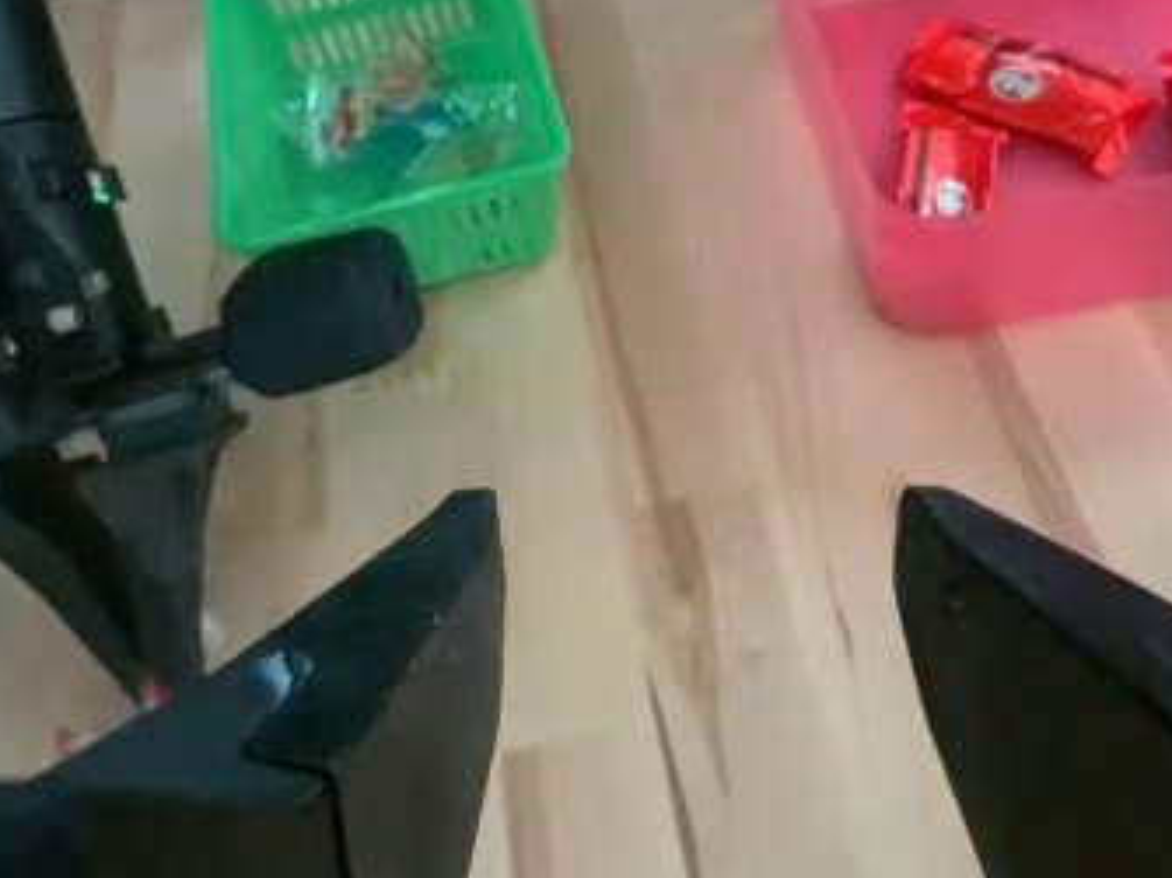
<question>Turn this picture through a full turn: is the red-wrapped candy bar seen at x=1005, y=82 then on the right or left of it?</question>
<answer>Right</answer>
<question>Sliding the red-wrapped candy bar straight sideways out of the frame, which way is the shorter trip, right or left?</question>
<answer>Right</answer>
